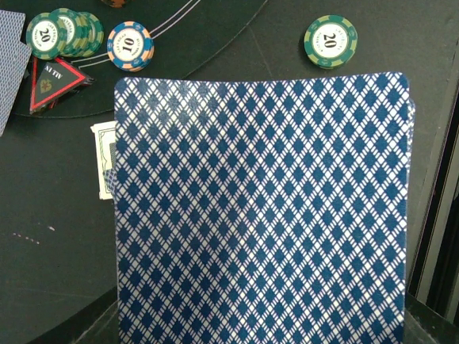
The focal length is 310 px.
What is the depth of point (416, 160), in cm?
24.2
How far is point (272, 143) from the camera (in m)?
0.067
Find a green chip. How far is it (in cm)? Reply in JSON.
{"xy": [331, 36], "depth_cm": 23.9}
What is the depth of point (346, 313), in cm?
6.8
